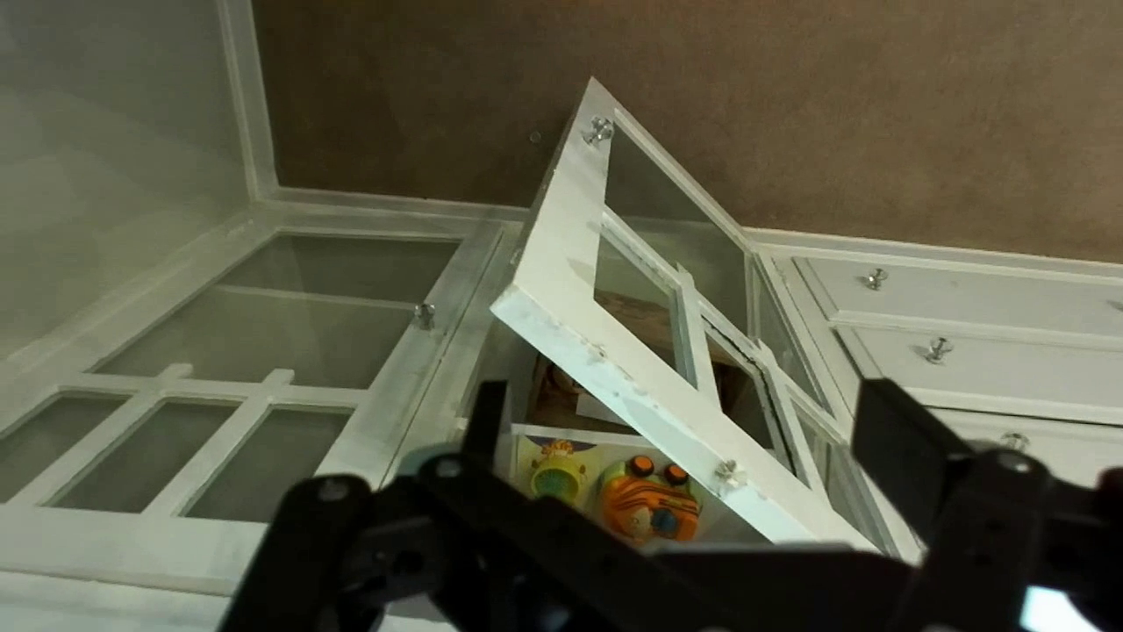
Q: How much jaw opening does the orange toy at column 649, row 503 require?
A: around 10.5 cm
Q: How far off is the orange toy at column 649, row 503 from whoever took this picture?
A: around 73.3 cm
